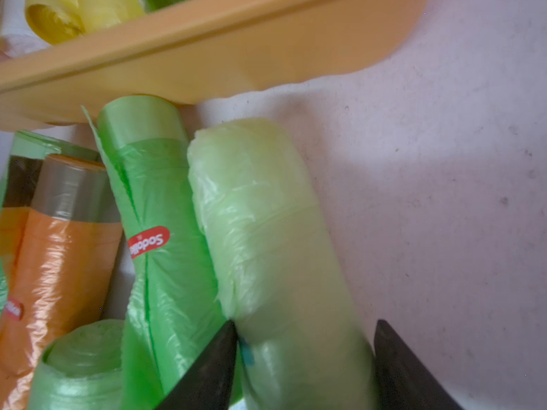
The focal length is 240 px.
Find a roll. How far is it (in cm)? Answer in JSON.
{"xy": [286, 301], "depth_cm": 8.6}
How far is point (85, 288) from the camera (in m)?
0.14
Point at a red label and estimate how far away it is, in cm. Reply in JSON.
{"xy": [150, 239], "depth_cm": 11.0}
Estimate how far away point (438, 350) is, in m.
0.11
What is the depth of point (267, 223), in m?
0.09
